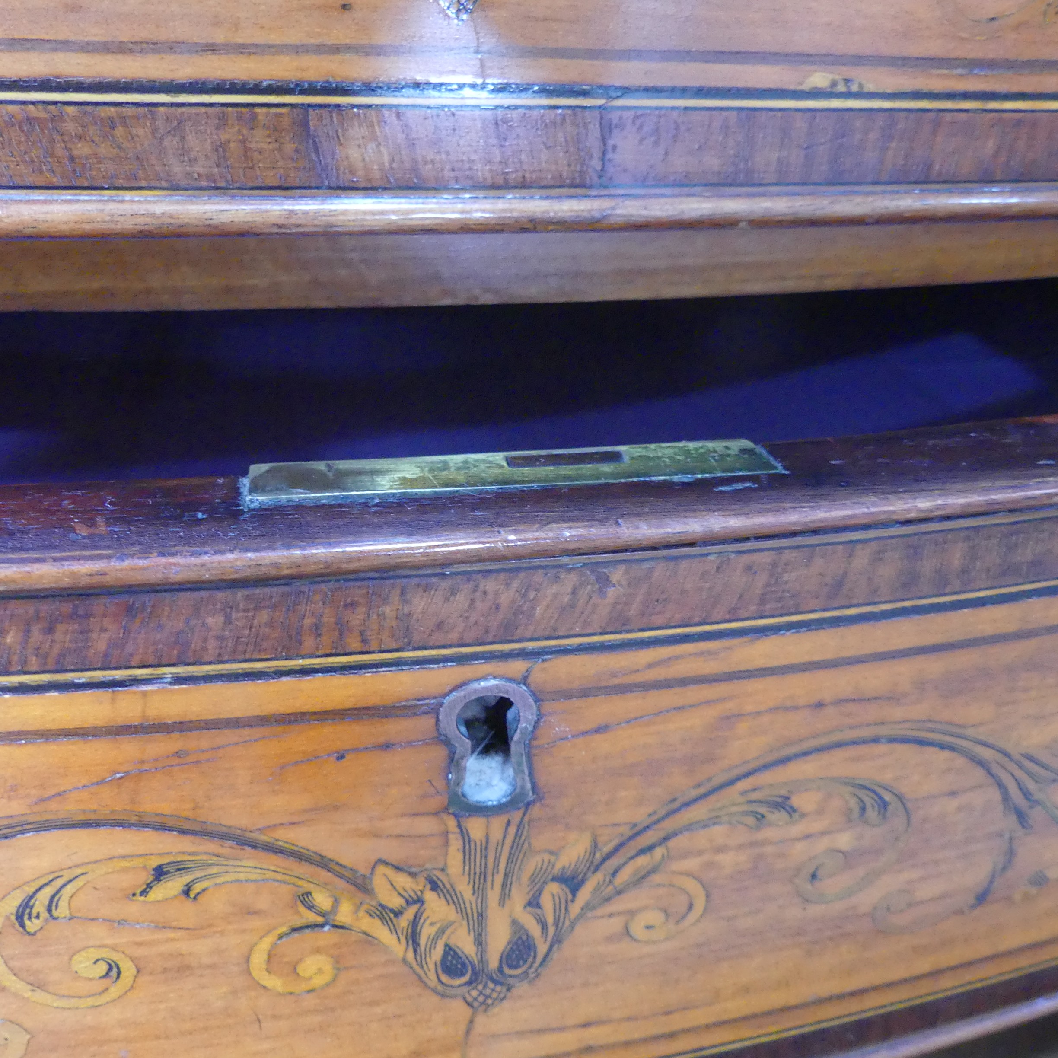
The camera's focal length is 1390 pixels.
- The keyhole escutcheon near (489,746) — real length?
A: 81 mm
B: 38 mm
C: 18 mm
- C
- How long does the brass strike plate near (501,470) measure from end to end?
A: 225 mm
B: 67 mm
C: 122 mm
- B
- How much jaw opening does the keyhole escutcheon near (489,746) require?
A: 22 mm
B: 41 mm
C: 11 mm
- C
